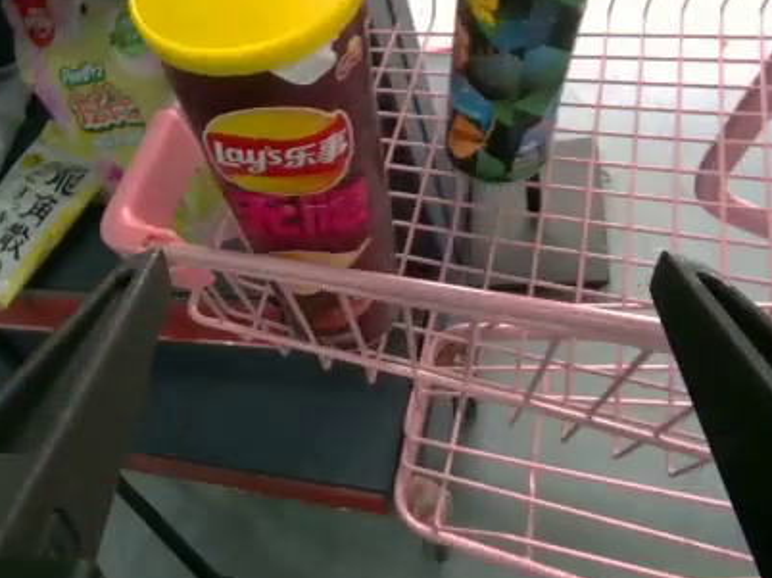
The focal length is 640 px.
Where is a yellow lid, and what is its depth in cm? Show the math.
Position in the image: (239, 6)
Opposite edges: (131, 10), (356, 10)
Size in pixels = 356 - 131 = 225 px
Real size: about 6.5 cm
Distance = focal length * real size / size in pixels = 640 * 6.5 / 225 = 18.5 cm
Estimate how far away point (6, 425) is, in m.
0.081
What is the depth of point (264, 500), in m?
0.963
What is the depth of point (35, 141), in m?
0.663
